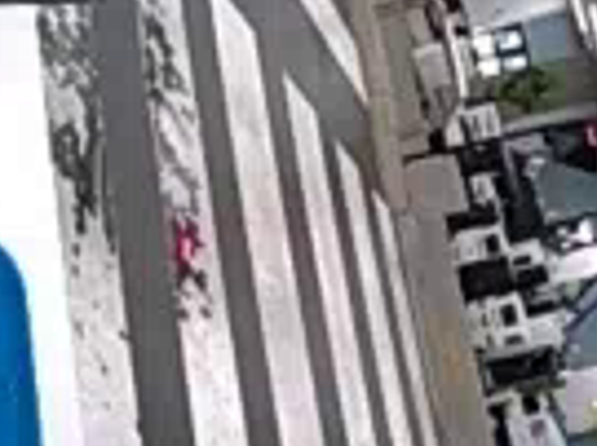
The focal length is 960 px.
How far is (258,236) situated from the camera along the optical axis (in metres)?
3.798

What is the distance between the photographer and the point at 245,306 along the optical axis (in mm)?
3466

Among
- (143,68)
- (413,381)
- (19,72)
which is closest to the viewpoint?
(19,72)

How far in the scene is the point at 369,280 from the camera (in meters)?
5.667

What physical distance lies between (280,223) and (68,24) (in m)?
1.654

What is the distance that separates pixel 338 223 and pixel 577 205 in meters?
3.345

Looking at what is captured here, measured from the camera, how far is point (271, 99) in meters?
4.532

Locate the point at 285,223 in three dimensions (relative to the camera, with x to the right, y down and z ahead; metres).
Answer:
(-0.041, 0.003, 4.216)

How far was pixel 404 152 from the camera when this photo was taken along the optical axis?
7.478 m

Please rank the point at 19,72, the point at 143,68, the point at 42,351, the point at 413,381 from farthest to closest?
the point at 413,381
the point at 143,68
the point at 19,72
the point at 42,351

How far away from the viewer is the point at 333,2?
270.72 inches

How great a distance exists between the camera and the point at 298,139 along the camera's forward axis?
4843 millimetres

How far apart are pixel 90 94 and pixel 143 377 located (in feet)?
2.535

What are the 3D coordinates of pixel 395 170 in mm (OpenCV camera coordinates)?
(740, -391, 7140)

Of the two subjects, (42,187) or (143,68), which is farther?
(143,68)

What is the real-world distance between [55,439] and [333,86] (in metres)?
5.565

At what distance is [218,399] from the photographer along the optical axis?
118.15 inches

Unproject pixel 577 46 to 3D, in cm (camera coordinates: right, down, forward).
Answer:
(228.9, -145.8, 769.9)

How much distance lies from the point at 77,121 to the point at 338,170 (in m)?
3.138

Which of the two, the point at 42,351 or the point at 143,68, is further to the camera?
the point at 143,68

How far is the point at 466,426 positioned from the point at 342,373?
3.026 m

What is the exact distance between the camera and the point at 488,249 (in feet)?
25.620
